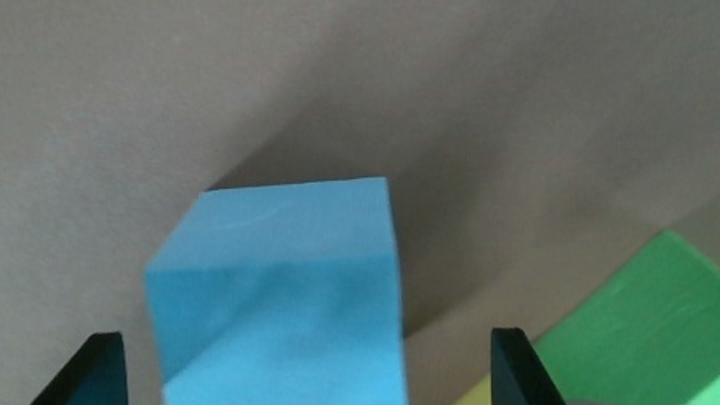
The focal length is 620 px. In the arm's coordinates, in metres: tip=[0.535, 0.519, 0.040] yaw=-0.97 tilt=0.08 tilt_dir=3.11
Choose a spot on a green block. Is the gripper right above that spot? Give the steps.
Green block: at (674, 354)
Where the gripper would land: (308, 340)
Gap right in the picture ~ 0.096 m
Gap up in the picture ~ -0.004 m
Picture right, in the arm's axes = (cos(yaw), sin(yaw)) = (cos(-0.97), sin(-0.97)) = (0.565, -0.825)
Picture up, in the arm's axes = (-sin(yaw), cos(yaw)) = (0.825, 0.565)
Move = gap right * picture right + gap up * picture up = 0.096 * (0.565, -0.825) + (-0.004) * (0.825, 0.565) = (0.051, -0.081) m
Target = tip + move = (0.535, 0.519) + (0.051, -0.081) = (0.586, 0.438) m
Distance to move = sqrt(0.051**2 + (-0.081)**2) = 0.096 m
Lined up (within 0.02 m)? 0.096 >= 0.02, so no
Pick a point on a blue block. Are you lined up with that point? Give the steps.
Blue block: at (285, 336)
Where the gripper would land: (308, 340)
Gap right in the picture ~ -0.002 m
Gap up in the picture ~ 0.013 m
Picture right, in the arm's axes = (cos(yaw), sin(yaw)) = (cos(-0.97), sin(-0.97)) = (0.565, -0.825)
Picture up, in the arm's axes = (-sin(yaw), cos(yaw)) = (0.825, 0.565)
Move = gap right * picture right + gap up * picture up = -0.002 * (0.565, -0.825) + 0.013 * (0.825, 0.565) = (0.010, 0.009) m
Target = tip + move = (0.535, 0.519) + (0.010, 0.009) = (0.545, 0.528) m
Distance to move = sqrt(0.010**2 + 0.009**2) = 0.013 m
Lined up (within 0.02 m)? 0.013 < 0.02, so yes
